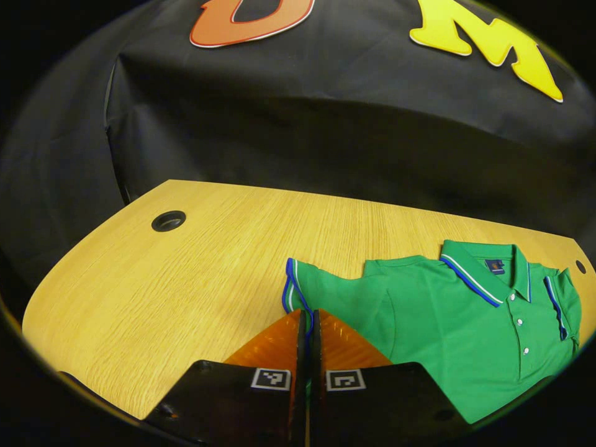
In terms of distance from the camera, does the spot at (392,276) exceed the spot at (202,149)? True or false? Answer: false
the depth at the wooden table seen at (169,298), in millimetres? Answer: around 186mm
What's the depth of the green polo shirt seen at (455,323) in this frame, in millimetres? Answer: around 123mm
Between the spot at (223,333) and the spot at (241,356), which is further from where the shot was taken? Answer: the spot at (223,333)
